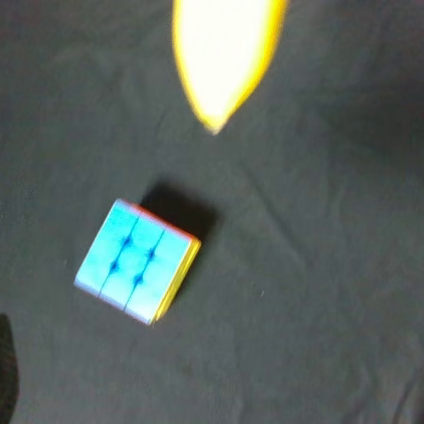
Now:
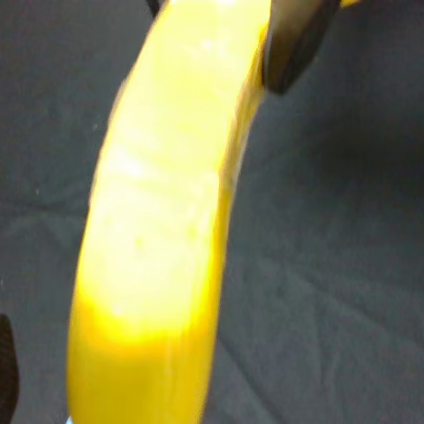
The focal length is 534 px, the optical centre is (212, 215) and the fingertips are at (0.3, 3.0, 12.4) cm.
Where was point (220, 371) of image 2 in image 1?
[241, 193]
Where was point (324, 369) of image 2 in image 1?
[331, 197]
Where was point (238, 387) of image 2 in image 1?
[254, 207]
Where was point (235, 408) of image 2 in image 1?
[251, 224]
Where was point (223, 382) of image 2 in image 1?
[243, 203]
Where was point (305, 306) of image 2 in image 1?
[320, 142]
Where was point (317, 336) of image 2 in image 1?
[327, 170]
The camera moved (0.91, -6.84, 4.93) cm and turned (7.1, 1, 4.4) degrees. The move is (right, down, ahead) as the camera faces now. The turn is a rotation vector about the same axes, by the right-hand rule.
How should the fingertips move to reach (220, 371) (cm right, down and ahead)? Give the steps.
In image 1: (241, 193)
Lens distortion: small
Corrected for the turn = (241, 193) rotated by (-7.1, -1, -4.4) degrees = (232, 257)
Shift in y = 257 - 371 = -114 px
Pixels from centre = 257 - 215 = 42 px
Depth = (focal length * move down - pixels from centre * move ahead) / shift = (534 * (-6.84) - 42 * 4.93) / (-114) = (-3652.56 - 207.06) / (-114) = -3859.62 / (-114) = 33.9 cm
Right of the camera = (x - centre x) * depth / focal length = (220 - 212) * 33.9 / 534 = 0.5 cm
Down from the camera = (y - centre y) * depth / focal length = (371 - 215) * 33.9 / 534 = 9.9 cm
From the fingertips = (right, down, depth) - fingertips = (0.5, 9.9, 33.9) - (0.3, 3.0, 12.4) = (0.2, 6.9, 21.5) cm
Between the fingers? no
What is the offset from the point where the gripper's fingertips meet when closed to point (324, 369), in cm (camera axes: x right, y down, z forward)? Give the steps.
In image 1: (331, 197)
Lens distortion: small
Corrected for the turn = (331, 197) rotated by (-7.1, -1, -4.4) degrees = (322, 254)
Shift in y = 254 - 369 = -115 px
Pixels from centre = 254 - 215 = 39 px
Depth = (focal length * move down - pixels from centre * move ahead) / shift = (534 * (-6.84) - 39 * 4.93) / (-115) = (-3652.56 - 192.27) / (-115) = -3844.83 / (-115) = 33.4 cm
Right of the camera = (x - centre x) * depth / focal length = (324 - 212) * 33.4 / 534 = 7.0 cm
Down from the camera = (y - centre y) * depth / focal length = (369 - 215) * 33.4 / 534 = 9.6 cm
From the fingertips = (right, down, depth) - fingertips = (7.0, 9.6, 33.4) - (0.3, 3.0, 12.4) = (6.7, 6.6, 21.0) cm
Between the fingers? no
